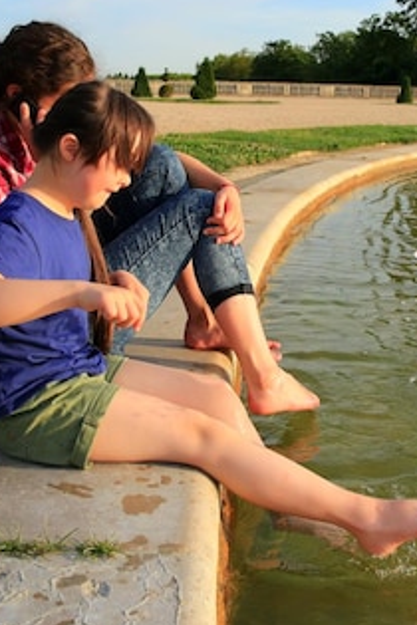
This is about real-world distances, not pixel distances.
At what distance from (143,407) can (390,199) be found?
334 inches

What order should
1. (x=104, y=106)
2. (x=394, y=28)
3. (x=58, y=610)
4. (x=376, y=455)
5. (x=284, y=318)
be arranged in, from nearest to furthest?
1. (x=58, y=610)
2. (x=104, y=106)
3. (x=376, y=455)
4. (x=284, y=318)
5. (x=394, y=28)

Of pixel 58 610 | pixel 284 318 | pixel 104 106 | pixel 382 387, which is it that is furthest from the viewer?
pixel 284 318

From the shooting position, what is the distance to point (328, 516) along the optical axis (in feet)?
8.34

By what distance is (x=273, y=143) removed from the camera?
566 inches

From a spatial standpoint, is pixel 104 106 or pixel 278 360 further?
pixel 278 360

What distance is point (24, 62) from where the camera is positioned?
3.03 metres

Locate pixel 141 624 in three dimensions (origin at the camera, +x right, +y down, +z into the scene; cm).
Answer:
(-14, 64, 196)

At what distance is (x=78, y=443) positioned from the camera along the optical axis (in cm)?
259

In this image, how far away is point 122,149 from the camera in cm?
265

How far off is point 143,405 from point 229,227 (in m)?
1.07

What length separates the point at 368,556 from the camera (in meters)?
2.73

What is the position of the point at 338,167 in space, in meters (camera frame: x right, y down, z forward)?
(1.63, -1.82, 11.72)

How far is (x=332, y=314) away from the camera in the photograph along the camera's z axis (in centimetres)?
543

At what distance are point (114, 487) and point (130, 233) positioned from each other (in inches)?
50.6

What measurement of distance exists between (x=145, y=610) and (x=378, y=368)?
2.60 m

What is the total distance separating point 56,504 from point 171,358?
1.31 metres

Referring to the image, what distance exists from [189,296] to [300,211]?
486 cm

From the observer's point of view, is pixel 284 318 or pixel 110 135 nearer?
pixel 110 135

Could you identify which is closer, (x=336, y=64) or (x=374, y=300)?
(x=374, y=300)

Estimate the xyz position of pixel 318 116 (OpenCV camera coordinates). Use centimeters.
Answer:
(313, -558, 2654)

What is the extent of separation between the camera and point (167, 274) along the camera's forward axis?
3.58 meters

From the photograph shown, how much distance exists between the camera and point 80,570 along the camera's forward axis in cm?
214
